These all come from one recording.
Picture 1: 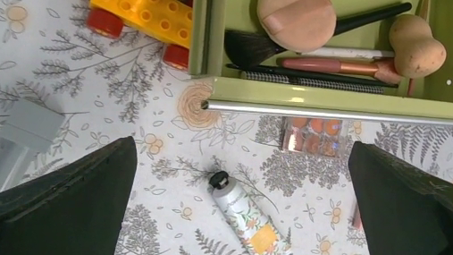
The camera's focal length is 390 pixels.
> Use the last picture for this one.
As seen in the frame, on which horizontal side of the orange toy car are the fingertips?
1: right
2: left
1: right
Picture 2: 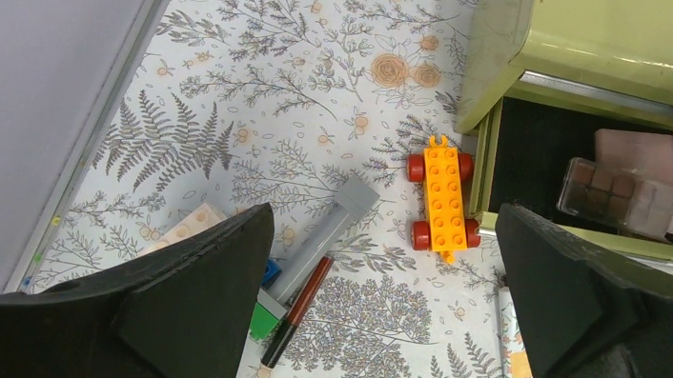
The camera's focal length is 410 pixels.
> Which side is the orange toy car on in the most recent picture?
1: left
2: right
2: right
